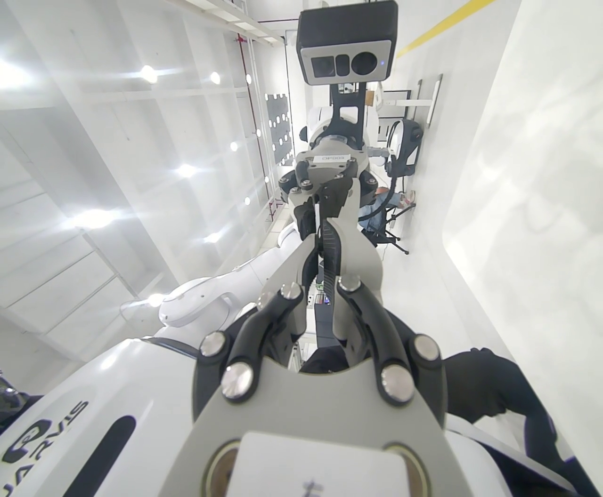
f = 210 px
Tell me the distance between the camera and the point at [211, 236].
Maybe 16.2 feet.

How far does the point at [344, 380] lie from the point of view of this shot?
Roughly 0.2 feet from the viewpoint.

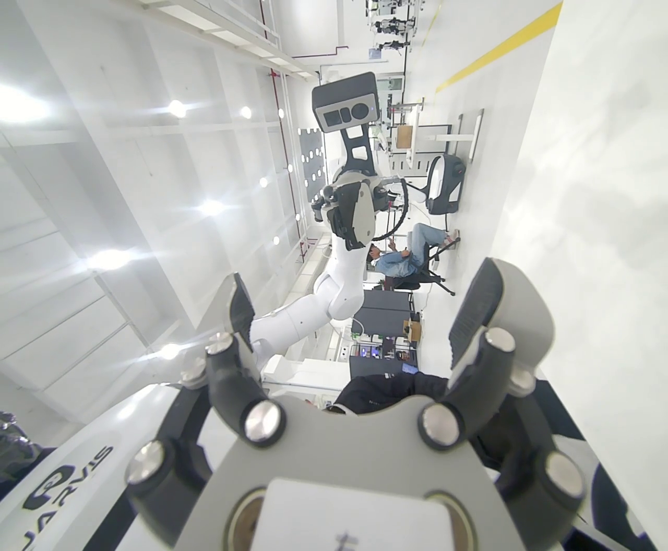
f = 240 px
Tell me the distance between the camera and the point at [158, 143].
Maybe 11.8 feet.

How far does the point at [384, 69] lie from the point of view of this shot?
Roughly 20.2 feet from the viewpoint.

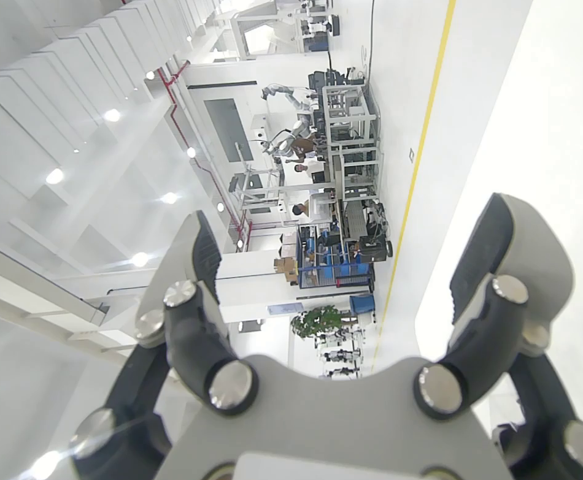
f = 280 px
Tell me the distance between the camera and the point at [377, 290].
Maybe 18.4 feet.

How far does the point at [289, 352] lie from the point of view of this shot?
Roughly 26.2 feet from the viewpoint.

